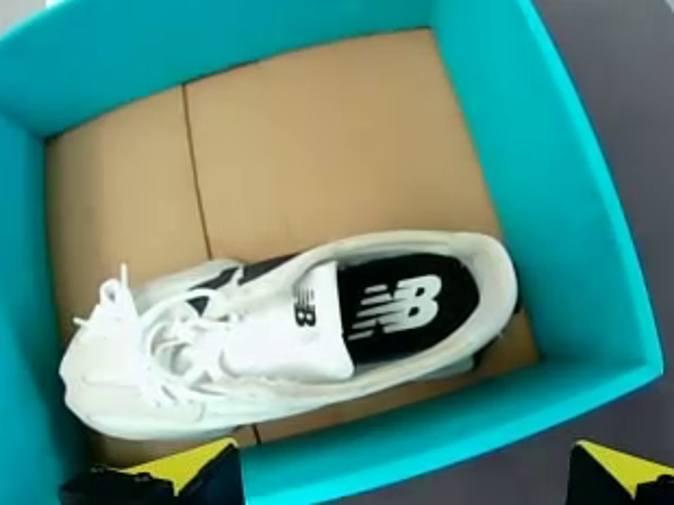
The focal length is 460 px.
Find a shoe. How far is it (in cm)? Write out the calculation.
Position in the image: (229, 345)
Endpoints: (278, 260), (299, 413)
Size in the image = √((299 - 278)² + (413 - 260)²) = 154 px
Physical size ≈ 7.3 cm
Distance from the camera = focal length × physical size / size in the image = 460 × 7.3 / 154 = 21.8 cm
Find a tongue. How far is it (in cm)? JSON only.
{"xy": [285, 336], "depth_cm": 20.3}
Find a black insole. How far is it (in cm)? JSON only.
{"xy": [403, 303], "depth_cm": 27.2}
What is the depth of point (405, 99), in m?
0.34
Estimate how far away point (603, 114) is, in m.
0.36
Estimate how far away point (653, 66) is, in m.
0.38
